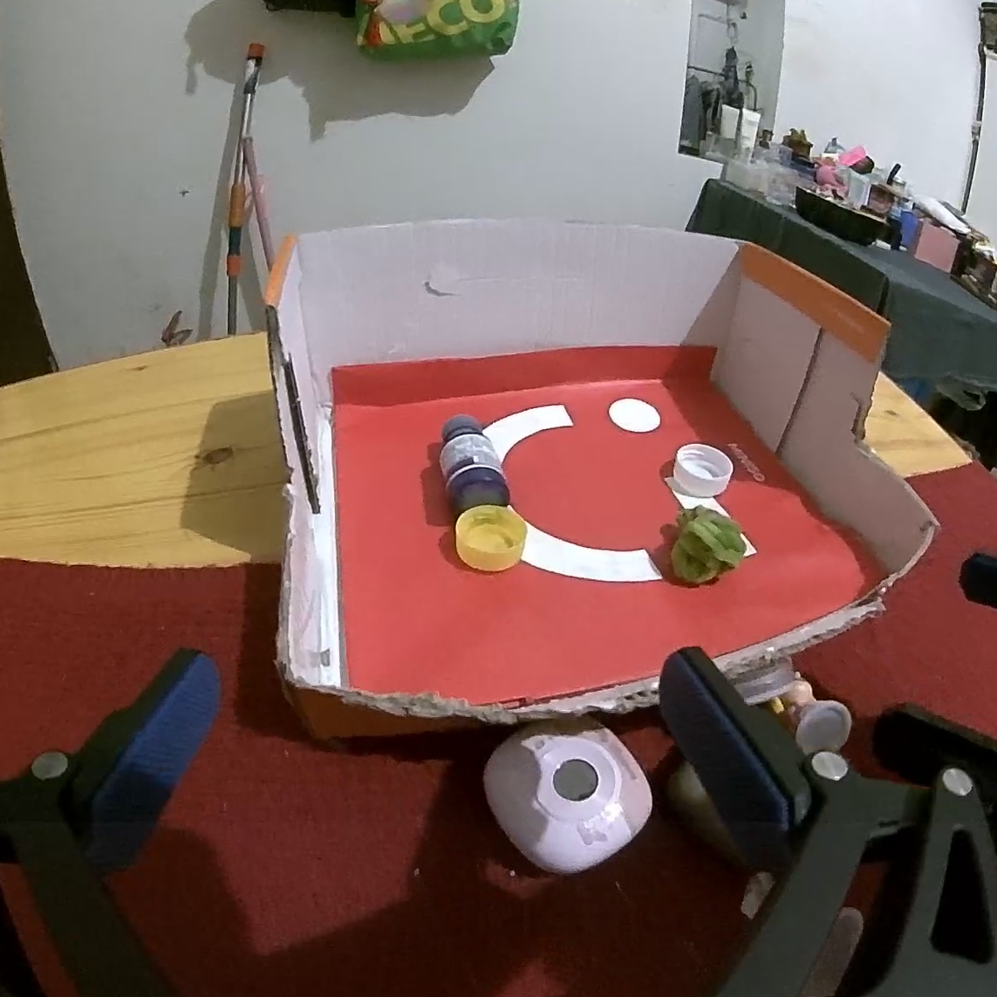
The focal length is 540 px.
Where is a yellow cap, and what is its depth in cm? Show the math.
Position in the image: (492, 533)
Endpoints: (455, 539), (525, 539)
Size in pixels = 525 − 455 = 70 px
Physical size ≈ 3.1 cm
Depth = focal length × physical size ÷ size in pixels = 540 × 3.1 ÷ 70 = 23.9 cm
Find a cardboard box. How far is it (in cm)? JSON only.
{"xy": [454, 297], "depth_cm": 28.5}
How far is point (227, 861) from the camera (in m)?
0.137
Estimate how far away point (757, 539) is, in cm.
23.0
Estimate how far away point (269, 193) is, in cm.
107.8
